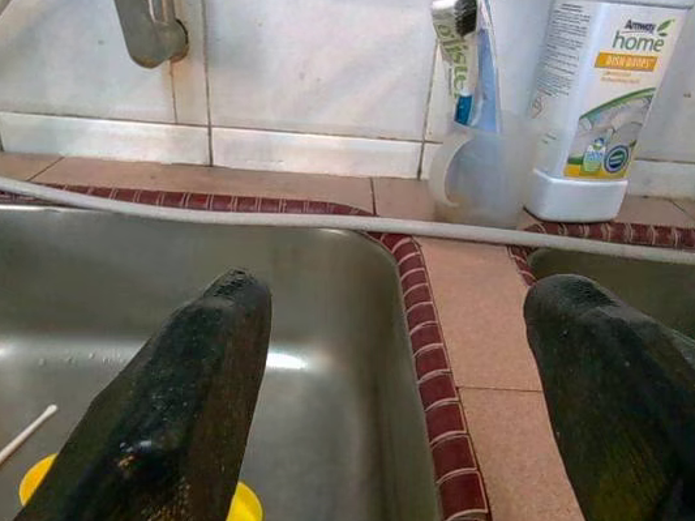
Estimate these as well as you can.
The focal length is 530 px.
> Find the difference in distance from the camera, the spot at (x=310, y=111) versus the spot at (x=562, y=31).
About 75 millimeters.
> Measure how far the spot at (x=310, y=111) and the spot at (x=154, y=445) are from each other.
About 435 millimeters, straight-line.
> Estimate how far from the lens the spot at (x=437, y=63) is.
444 millimeters or so.
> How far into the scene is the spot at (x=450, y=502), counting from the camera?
The spot at (x=450, y=502) sits about 207 millimeters away.
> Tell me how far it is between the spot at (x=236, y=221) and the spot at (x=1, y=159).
About 232 millimeters apart.
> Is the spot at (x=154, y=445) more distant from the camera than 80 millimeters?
No.
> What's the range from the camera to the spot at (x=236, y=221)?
Maybe 403 millimeters.
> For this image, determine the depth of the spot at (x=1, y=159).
Depth: 457 millimeters.
